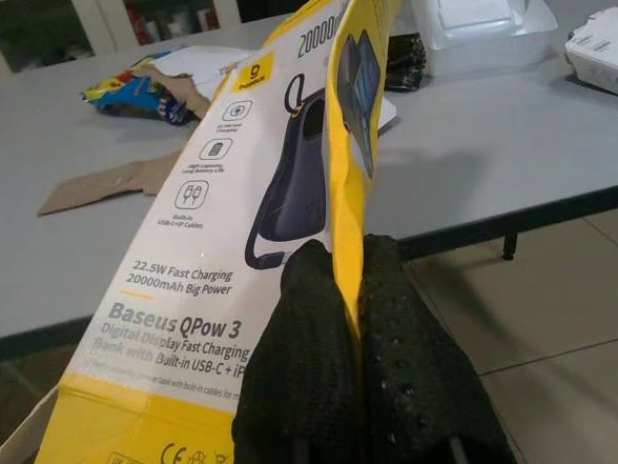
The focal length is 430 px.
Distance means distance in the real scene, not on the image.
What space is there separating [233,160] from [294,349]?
115 millimetres

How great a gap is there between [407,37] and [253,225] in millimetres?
322

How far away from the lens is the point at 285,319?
0.07 metres

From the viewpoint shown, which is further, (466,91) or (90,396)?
(466,91)

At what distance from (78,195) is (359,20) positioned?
0.30 meters

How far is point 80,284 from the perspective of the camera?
25.4cm

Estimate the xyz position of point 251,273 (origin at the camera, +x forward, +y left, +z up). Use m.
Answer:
(0.129, 0.017, -0.012)

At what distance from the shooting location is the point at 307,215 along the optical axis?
128 millimetres

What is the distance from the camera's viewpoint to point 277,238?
0.429 feet

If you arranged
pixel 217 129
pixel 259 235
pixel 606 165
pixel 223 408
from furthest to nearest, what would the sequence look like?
pixel 606 165, pixel 217 129, pixel 259 235, pixel 223 408

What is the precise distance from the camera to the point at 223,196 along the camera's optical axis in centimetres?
15.6

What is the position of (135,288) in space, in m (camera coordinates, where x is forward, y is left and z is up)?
(0.142, 0.058, -0.019)

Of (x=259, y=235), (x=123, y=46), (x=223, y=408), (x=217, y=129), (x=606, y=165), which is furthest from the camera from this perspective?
(x=123, y=46)

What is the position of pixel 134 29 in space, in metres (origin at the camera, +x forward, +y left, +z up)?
(1.119, 0.458, 0.528)

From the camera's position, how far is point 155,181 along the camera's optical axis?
32.4 centimetres

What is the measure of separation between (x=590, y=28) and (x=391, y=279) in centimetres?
36.8

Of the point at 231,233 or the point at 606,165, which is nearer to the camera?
the point at 231,233

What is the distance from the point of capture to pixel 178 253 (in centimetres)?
14.7

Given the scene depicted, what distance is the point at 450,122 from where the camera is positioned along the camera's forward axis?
1.076ft

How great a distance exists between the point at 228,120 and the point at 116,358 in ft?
0.34

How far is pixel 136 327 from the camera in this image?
0.13m

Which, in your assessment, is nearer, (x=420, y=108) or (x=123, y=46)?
(x=420, y=108)

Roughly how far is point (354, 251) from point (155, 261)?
0.09 m
